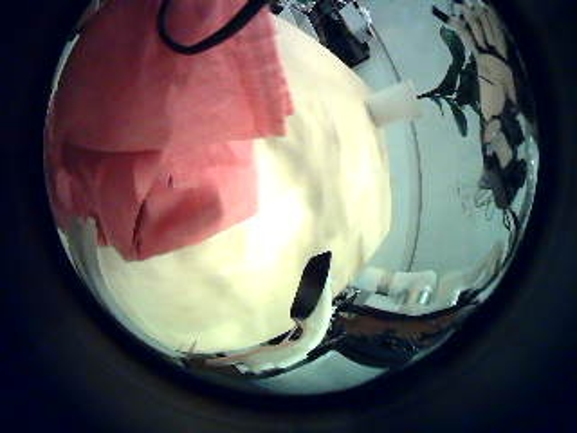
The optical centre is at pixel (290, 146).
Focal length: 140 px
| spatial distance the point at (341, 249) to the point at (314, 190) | 0.191 m |
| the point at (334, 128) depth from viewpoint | 0.316 m |
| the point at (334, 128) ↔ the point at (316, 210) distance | 0.187 m |
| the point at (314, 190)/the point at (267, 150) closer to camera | the point at (267, 150) |
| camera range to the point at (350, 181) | 0.327 m |
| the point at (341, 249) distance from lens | 0.267 m |
